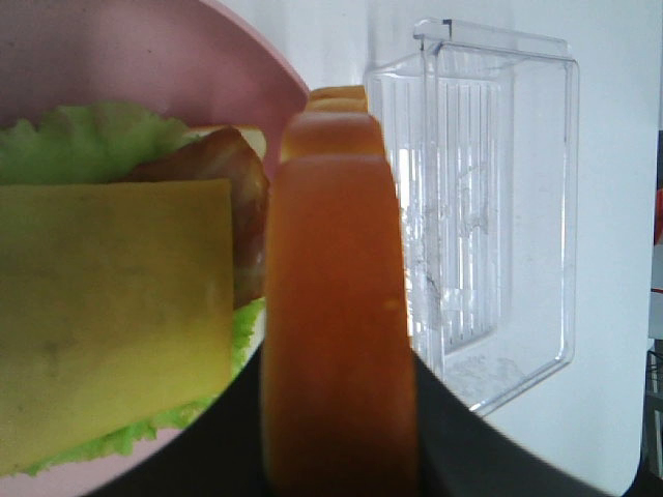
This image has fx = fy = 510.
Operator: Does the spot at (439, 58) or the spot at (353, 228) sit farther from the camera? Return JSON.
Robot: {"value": "spot at (439, 58)"}
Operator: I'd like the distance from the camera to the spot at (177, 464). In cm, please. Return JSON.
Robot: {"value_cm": 6.6}
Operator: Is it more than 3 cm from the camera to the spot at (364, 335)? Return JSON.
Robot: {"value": true}
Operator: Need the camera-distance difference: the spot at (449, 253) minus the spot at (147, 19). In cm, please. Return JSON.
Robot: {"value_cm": 14.6}
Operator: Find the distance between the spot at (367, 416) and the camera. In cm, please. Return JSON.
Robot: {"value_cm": 6.2}
